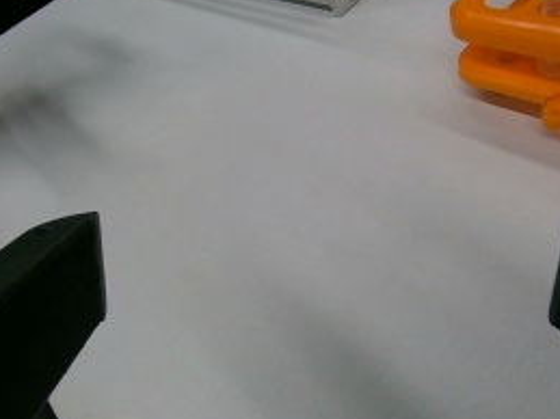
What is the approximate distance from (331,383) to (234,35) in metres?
0.264

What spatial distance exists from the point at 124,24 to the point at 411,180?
0.327m

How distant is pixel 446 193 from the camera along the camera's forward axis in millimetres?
204

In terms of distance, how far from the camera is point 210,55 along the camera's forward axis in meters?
0.338

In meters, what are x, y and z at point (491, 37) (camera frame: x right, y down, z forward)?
(0.087, -0.071, 0.191)

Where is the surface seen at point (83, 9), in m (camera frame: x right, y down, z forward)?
(-0.203, -0.206, 0.473)

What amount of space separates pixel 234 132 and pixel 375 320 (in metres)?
0.144

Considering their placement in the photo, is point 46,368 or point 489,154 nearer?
point 46,368

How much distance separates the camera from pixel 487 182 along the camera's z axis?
0.657 feet

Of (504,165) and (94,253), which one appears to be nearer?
(94,253)

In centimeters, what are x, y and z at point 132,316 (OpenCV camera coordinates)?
(-6.8, 5.0, 21.9)

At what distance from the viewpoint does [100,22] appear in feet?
1.438

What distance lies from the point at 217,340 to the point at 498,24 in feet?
0.568

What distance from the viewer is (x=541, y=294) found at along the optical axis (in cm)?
16.6

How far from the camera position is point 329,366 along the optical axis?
0.176m

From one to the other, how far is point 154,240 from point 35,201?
110 mm

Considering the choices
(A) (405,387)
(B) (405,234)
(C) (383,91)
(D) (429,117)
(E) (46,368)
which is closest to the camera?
(E) (46,368)

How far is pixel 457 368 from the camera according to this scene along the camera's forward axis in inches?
6.34

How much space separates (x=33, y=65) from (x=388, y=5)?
32.5 centimetres

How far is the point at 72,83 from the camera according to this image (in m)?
0.382

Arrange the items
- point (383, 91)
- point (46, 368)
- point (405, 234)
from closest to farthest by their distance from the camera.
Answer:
point (46, 368) → point (405, 234) → point (383, 91)

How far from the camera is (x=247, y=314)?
0.200 m
